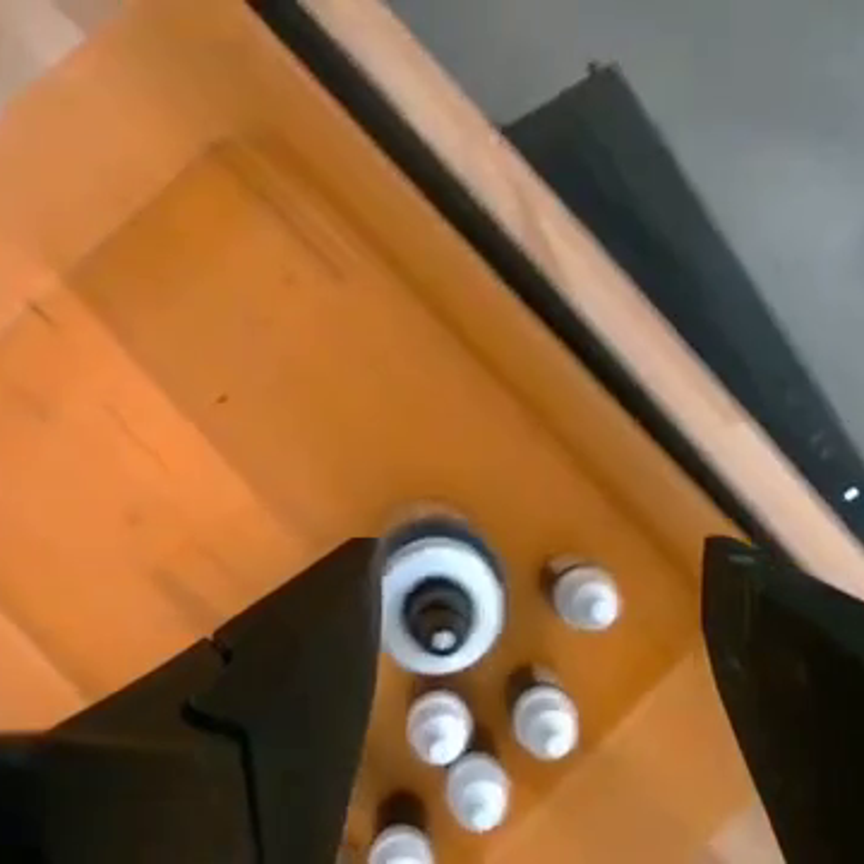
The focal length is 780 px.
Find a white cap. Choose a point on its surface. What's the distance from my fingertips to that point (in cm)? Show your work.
Where the fingertips would meet: at (551, 564), depth ≈ 10.9 cm
White cap: at (440, 723), depth ≈ 22.0 cm
Ahead = object depth − fingertip depth = 22.0 − 10.9 = 11.1 cm
Right of the fingertips ≈ -2.1 cm
Down from the fingertips ≈ 6.4 cm
Straight-line distance = √(ahead² + right² + down²) = √(11.1² + (-2.1)² + 6.4²) = 13.0 cm
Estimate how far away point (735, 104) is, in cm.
111.1
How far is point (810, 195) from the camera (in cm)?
112.0
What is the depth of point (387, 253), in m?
0.26
